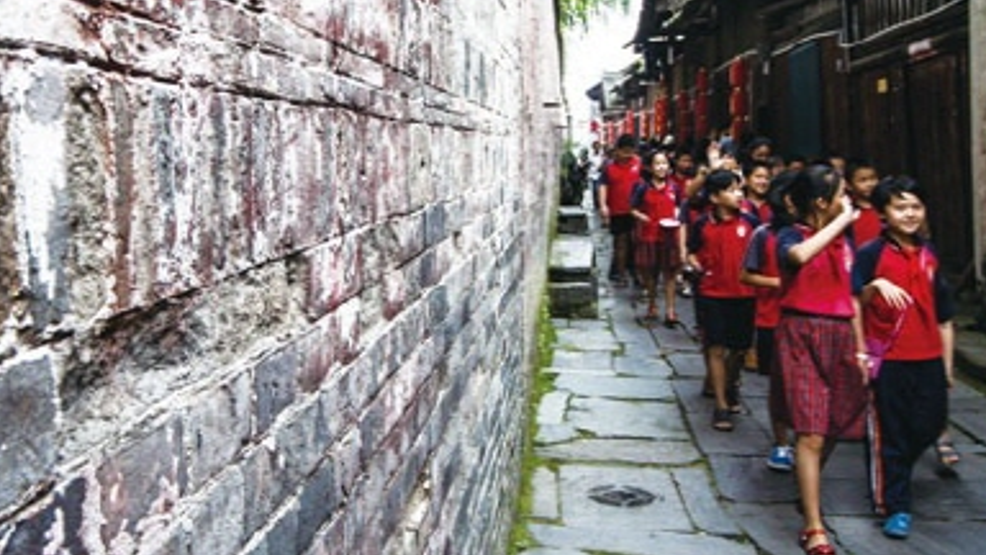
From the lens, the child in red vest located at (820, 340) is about 4.13 meters away.
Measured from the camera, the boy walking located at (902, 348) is 4.23 meters away.
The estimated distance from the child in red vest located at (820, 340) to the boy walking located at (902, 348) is 0.34 meters.
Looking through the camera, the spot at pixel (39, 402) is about 1.37 meters away.
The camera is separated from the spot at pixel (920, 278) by 4.22 meters.
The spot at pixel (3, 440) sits 1.34 meters from the camera.
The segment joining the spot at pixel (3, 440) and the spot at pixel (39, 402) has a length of 0.06 meters.
